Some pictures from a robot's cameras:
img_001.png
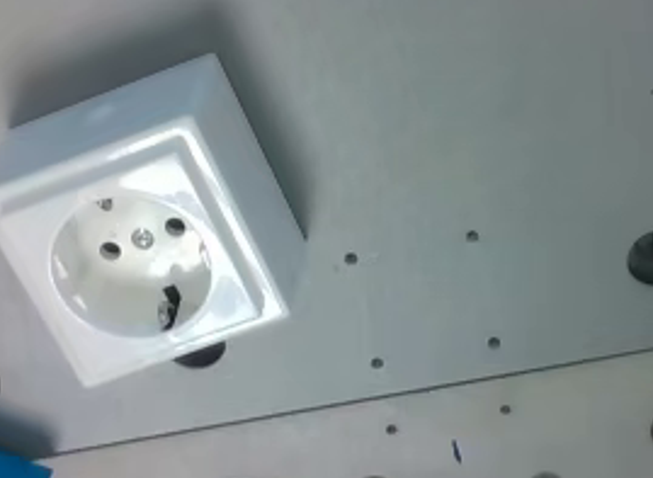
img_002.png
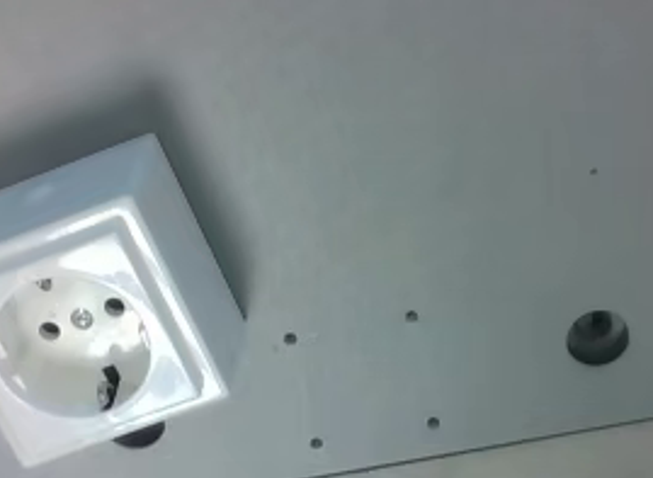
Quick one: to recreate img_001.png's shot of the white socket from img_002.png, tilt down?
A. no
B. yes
B
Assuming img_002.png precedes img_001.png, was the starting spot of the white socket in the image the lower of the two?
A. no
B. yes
B
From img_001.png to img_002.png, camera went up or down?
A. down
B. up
B
